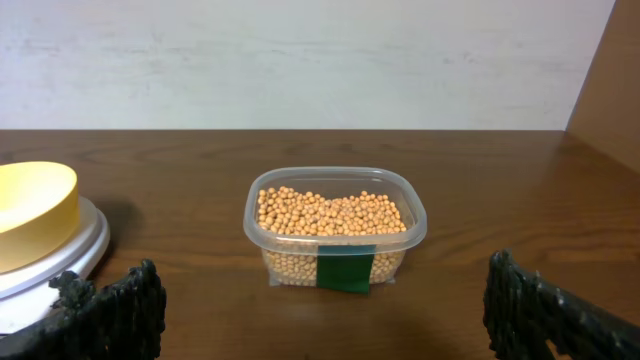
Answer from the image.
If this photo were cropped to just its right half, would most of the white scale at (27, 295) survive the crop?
no
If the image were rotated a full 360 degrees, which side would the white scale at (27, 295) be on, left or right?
left
